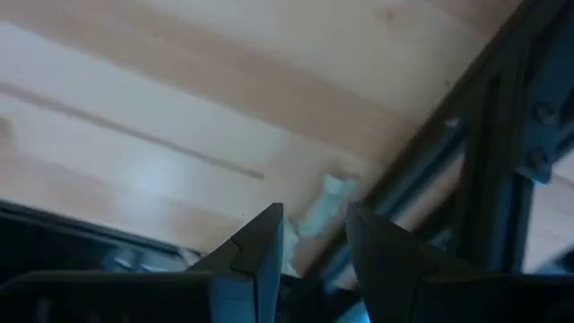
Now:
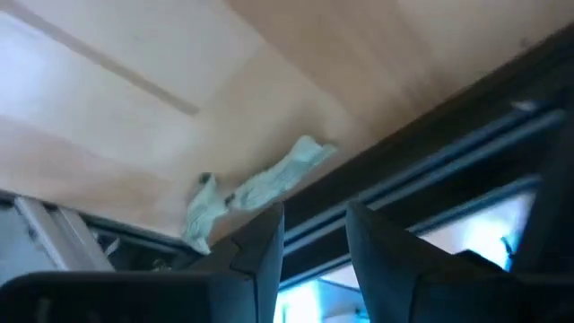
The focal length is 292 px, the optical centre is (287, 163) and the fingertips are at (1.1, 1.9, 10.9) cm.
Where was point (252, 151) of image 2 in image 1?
[300, 193]
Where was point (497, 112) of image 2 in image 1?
[439, 131]
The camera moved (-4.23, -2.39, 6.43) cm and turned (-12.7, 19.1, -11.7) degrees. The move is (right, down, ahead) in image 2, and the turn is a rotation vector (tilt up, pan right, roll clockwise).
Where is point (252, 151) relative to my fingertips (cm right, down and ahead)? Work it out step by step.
In image 1: (300, 193)
Lens distortion: small
With the camera's turn undone = (300, 193) rotated by (12.7, -19.1, 11.7) degrees = (201, 119)
Parallax in x = 201 − 252 = -51 px
Pixels from centre = 201 − 287 = -86 px
Depth = (focal length × move right − pixels from centre × move ahead) / parallax = (292 × (-4.23) − (-86) × 6.43) / (-51) = (-1235.16 − (-552.98)) / (-51) = -682.18 / (-51) = 13.4 cm
Right of the camera = (x − centre x) × depth / focal length = (252 − 287) × 13.4 / 292 = -1.6 cm
Down from the camera = (y − centre y) × depth / focal length = (151 − 163) × 13.4 / 292 = -0.6 cm
From the fingertips = (right, down, depth) − fingertips = (-1.6, -0.6, 13.4) − (1.1, 1.9, 10.9) = (-2.7, -2.5, 2.5) cm
Between the fingers? no
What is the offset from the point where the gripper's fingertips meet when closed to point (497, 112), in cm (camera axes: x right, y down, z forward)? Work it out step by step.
In image 1: (439, 131)
Lens distortion: small
With the camera's turn undone = (439, 131) rotated by (12.7, -19.1, 11.7) degrees = (343, 90)
Parallax in x = 343 − 497 = -154 px
Pixels from centre = 343 − 287 = 56 px
Depth = (focal length × move right − pixels from centre × move ahead) / parallax = (292 × (-4.23) − 56 × 6.43) / (-154) = (-1235.16 − 360.08) / (-154) = -1595.24 / (-154) = 10.4 cm
Right of the camera = (x − centre x) × depth / focal length = (497 − 287) × 10.4 / 292 = 7.5 cm
Down from the camera = (y − centre y) × depth / focal length = (112 − 163) × 10.4 / 292 = -1.8 cm
From the fingertips = (right, down, depth) − fingertips = (7.5, -1.8, 10.4) − (1.1, 1.9, 10.9) = (6.4, -3.7, -0.5) cm
Between the fingers? no
